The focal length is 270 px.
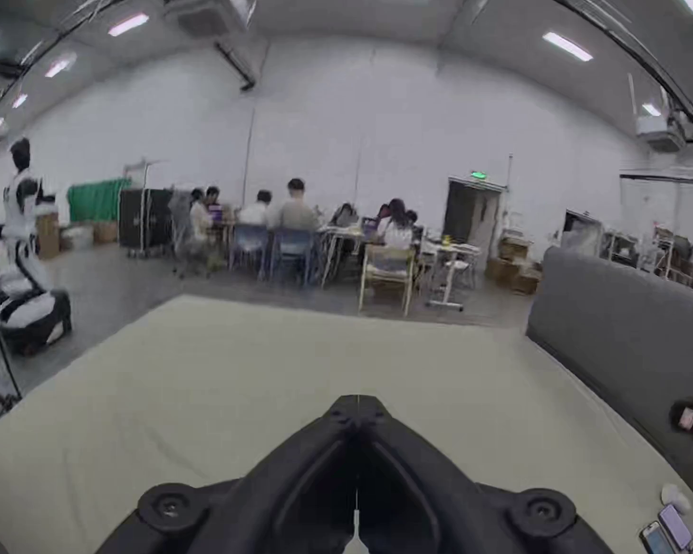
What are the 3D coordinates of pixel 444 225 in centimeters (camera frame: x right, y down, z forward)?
(242.3, -129.2, 634.1)

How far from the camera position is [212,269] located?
12.805 feet

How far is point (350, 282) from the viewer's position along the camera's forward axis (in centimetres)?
406.1

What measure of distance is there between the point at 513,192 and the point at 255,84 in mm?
6752

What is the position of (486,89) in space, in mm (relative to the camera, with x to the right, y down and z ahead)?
(3385, -4674, 5028)

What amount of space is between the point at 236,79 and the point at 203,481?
7486 millimetres

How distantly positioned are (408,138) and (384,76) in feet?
5.505

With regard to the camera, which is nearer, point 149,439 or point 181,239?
point 149,439

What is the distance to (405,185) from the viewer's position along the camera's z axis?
5.701 meters

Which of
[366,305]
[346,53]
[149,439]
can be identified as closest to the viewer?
[149,439]

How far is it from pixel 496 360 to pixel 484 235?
6.264m

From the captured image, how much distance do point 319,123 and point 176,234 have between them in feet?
13.031

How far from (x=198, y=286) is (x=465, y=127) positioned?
6272 millimetres

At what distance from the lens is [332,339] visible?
43.86 inches

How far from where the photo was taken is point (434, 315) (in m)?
2.996

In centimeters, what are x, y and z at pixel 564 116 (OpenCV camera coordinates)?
(600.6, -456.5, 499.2)

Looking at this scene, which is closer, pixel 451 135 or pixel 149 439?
pixel 149 439

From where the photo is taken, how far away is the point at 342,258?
4.660 metres

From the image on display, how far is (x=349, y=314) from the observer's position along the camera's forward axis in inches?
108.78

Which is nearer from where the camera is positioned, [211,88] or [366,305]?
[366,305]

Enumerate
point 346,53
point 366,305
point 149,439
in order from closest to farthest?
point 149,439
point 366,305
point 346,53

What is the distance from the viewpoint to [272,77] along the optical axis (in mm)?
5149

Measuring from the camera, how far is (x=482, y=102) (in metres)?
5.133
